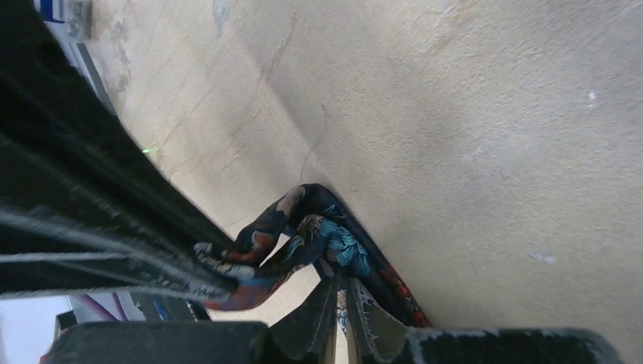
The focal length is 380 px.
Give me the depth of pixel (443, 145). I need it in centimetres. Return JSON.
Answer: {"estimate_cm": 12.1}
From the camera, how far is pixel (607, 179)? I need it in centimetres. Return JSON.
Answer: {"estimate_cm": 8.9}
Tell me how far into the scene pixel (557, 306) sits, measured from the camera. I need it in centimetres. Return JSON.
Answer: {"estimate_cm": 10.3}
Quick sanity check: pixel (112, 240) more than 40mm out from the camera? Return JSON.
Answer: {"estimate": true}
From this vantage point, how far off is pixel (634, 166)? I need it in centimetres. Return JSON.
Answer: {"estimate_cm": 8.5}
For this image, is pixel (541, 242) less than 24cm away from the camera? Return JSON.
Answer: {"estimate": true}
